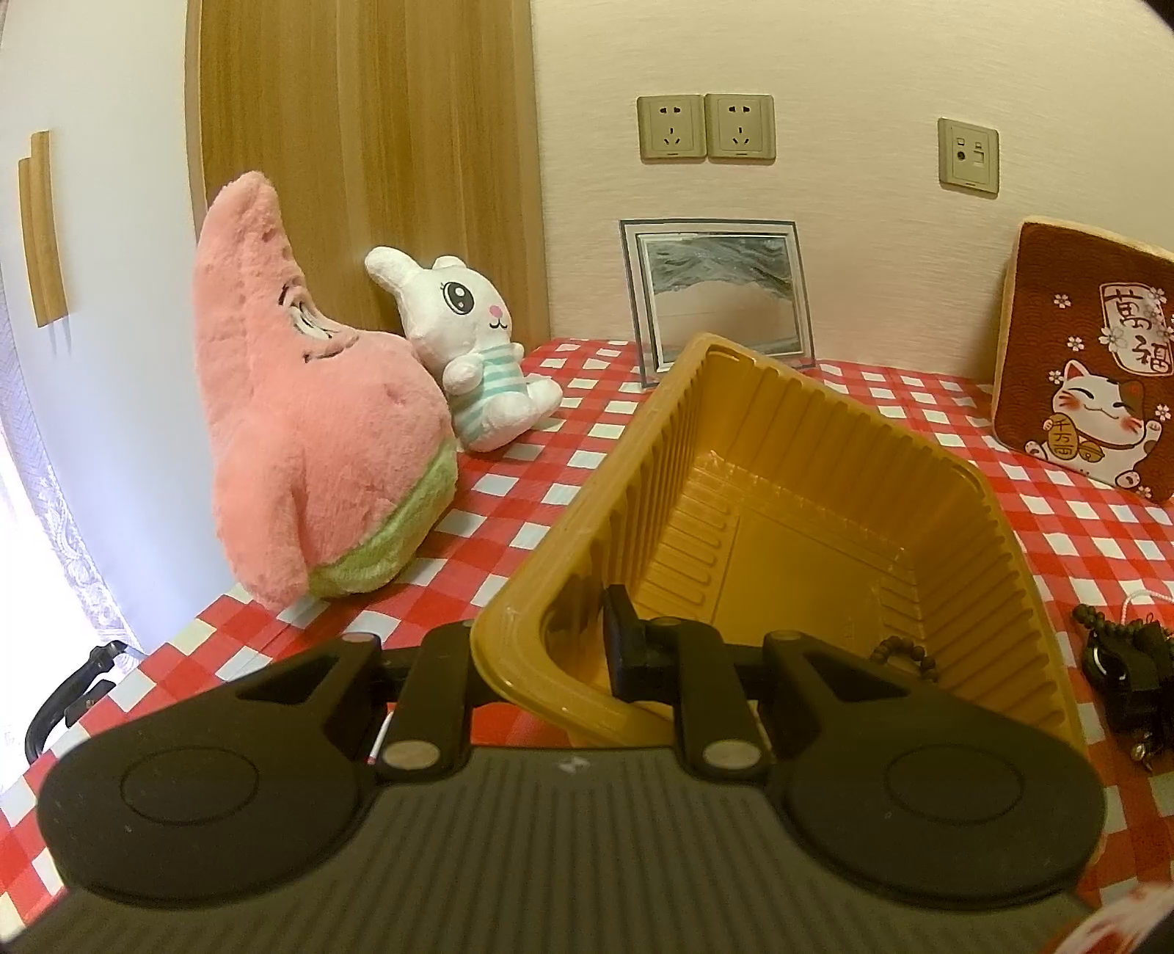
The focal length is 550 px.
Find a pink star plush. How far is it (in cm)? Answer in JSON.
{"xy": [316, 441], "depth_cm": 24.0}
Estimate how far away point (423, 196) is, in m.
0.454
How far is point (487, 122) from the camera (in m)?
0.526
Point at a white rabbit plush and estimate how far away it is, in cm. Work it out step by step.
Location: (478, 353)
Edges: (429, 267), (520, 434)
Size in pixels = sqrt((520 - 429)^2 + (434 - 267)^2) = 190 px
True size: about 15.3 cm
Depth = focal length * true size / size in pixels = 550 * 15.3 / 190 = 44.3 cm
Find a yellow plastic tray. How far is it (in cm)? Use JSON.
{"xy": [839, 404], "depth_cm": 30.1}
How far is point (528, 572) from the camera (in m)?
0.135
